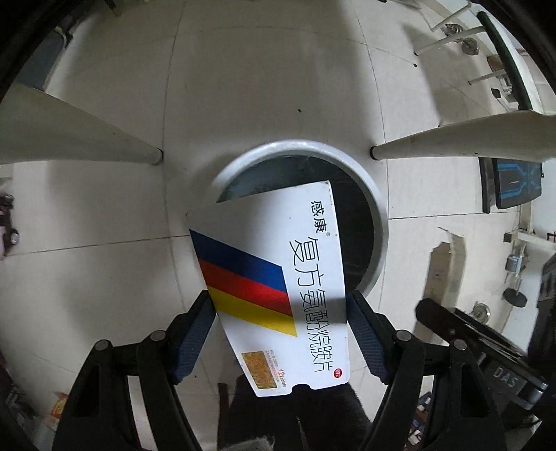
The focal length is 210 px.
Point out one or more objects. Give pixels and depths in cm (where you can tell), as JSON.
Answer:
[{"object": "white medicine box", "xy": [278, 288], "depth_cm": 11.2}, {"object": "tiled floor", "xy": [261, 87], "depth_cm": 44.1}, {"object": "round white-rimmed bin", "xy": [377, 222]}]

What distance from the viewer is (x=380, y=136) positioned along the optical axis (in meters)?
0.511

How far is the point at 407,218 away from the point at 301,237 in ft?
2.010

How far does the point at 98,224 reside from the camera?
0.431 m

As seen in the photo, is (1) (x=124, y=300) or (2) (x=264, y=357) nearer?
(2) (x=264, y=357)

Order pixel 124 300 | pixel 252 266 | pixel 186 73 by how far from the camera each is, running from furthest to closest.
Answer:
pixel 124 300, pixel 186 73, pixel 252 266

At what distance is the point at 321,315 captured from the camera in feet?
0.372

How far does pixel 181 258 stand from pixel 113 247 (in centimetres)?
21.3

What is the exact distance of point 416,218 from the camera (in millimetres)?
588

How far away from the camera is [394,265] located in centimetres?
60.3

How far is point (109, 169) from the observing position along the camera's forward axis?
41.1 cm

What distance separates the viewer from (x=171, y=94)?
408 mm

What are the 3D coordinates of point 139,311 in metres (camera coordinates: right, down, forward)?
(-0.407, 0.221, 0.491)

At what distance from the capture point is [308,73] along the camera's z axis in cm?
44.8

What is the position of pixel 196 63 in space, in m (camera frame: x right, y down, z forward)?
(-0.222, -0.457, 0.399)

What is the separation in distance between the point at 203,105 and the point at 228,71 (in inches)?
4.60

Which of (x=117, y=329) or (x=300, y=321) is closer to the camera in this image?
(x=300, y=321)

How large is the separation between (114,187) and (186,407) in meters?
0.818
